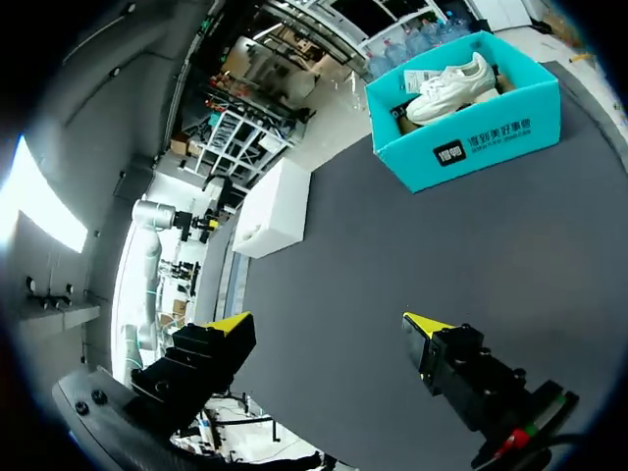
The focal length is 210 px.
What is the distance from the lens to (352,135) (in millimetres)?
2120

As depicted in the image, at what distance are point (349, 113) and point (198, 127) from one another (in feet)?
8.68

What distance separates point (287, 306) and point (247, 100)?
10.830 feet

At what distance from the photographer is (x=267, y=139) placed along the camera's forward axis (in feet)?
10.44

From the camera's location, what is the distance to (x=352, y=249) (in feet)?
1.75

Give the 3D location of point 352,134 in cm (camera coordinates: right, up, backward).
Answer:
(27.4, 121.9, -212.4)

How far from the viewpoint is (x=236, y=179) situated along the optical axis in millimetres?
4202

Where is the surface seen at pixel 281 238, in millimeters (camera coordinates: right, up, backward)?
(-166, 9, -708)

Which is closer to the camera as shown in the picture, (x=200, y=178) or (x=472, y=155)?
(x=472, y=155)

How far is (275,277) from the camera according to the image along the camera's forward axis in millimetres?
792

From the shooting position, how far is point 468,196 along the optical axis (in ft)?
1.10

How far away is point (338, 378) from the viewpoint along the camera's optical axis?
1.403ft

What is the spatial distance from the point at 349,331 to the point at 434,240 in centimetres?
28.0

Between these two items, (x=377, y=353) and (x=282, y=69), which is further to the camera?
(x=282, y=69)

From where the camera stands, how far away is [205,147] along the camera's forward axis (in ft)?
10.59

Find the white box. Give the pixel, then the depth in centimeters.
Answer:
[278,206], 66.9 centimeters

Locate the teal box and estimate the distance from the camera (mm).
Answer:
(467,137), 262 mm

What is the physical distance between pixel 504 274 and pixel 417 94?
0.50 meters
